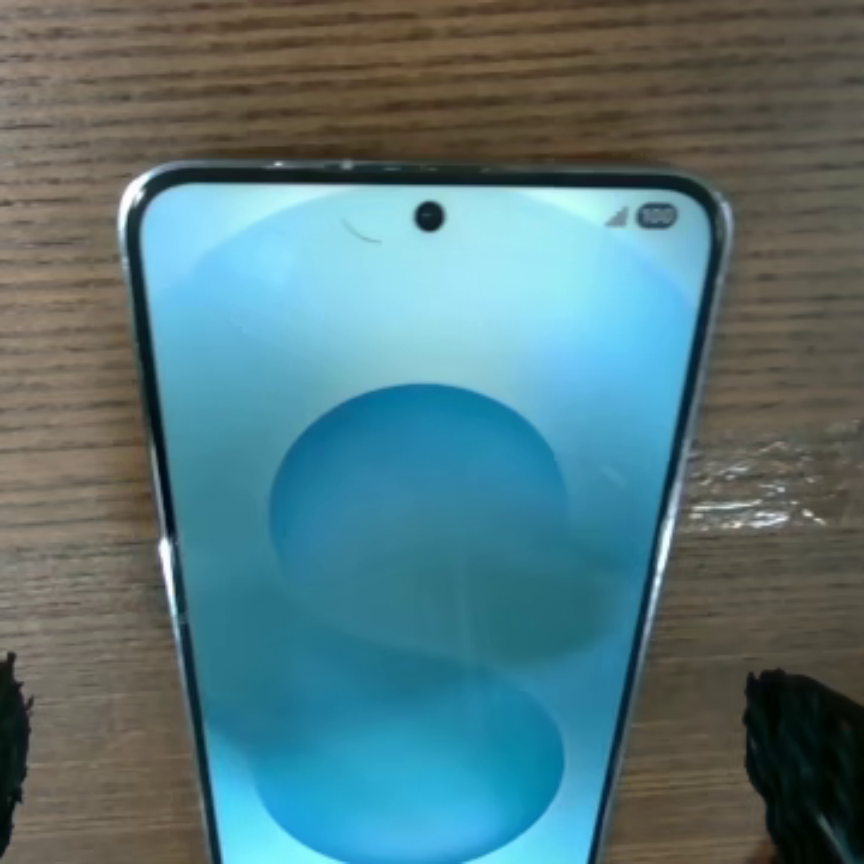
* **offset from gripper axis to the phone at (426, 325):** Right by 0.4 cm, up by 4.2 cm.
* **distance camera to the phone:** 9.5 cm.
